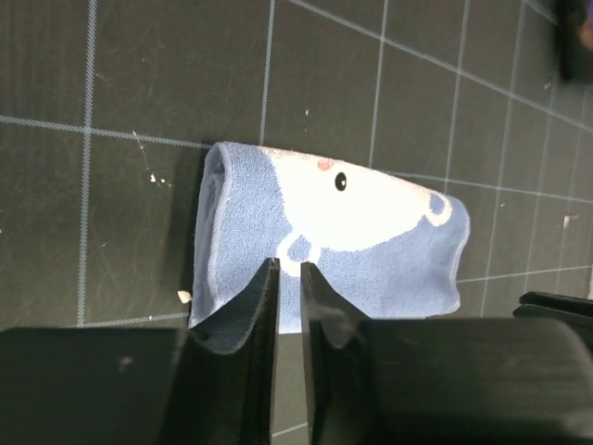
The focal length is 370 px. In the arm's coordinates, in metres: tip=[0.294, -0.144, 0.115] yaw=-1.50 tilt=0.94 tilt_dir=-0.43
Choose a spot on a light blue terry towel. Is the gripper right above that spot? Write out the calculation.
Light blue terry towel: at (385, 238)
Spot straight below the gripper: (219, 246)
Offset right in the image: about 0.148 m
Offset up in the image: about -0.006 m (measured parallel to the ground, though from here the point appears above the landing spot)
Image right, in the arm's axes = (cos(yaw), sin(yaw)) = (cos(-1.50), sin(-1.50)) = (0.071, -0.997)
Image up, in the arm's axes = (-sin(yaw), cos(yaw)) = (0.997, 0.071)
Move = offset right * image right + offset up * image up = 0.148 * (0.071, -0.997) + (-0.006) * (0.997, 0.071) = (0.005, -0.148) m
Target = tip + move = (0.294, -0.144) + (0.005, -0.148) = (0.299, -0.292) m
Length of the move = sqrt(0.005^2 + (-0.148)^2) = 0.148 m
Lined up (within 0.02 m)? 0.148 >= 0.02, so no
